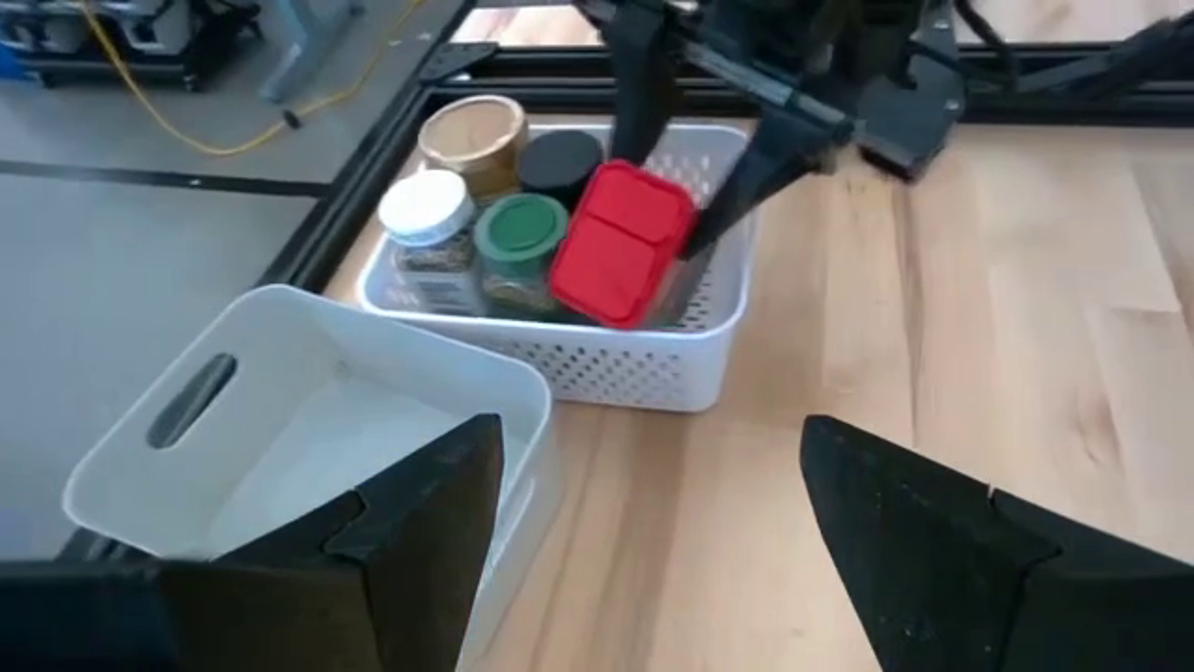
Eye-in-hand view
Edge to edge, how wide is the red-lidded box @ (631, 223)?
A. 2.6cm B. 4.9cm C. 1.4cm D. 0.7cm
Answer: B. 4.9cm
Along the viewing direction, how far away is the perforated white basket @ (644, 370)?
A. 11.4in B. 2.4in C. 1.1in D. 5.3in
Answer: A. 11.4in
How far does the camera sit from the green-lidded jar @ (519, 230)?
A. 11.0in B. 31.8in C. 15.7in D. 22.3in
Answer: A. 11.0in
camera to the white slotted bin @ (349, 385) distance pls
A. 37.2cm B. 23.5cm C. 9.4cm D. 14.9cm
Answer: A. 37.2cm
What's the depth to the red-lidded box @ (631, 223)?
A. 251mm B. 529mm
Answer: A. 251mm
